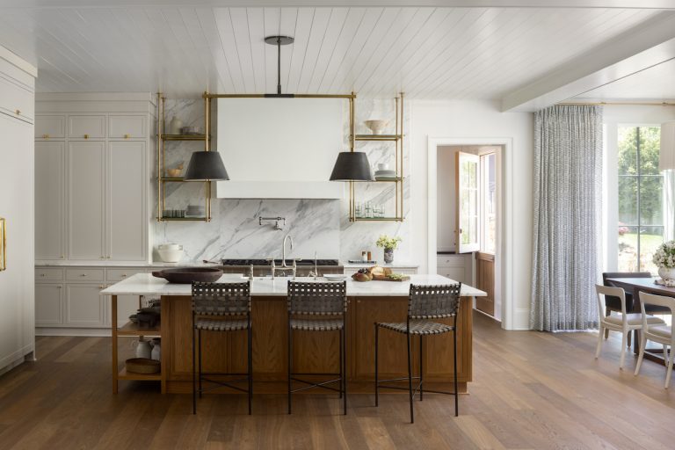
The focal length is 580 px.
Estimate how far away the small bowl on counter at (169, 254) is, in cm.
673.8
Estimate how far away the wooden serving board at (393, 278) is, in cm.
490.0
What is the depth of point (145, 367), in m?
4.551
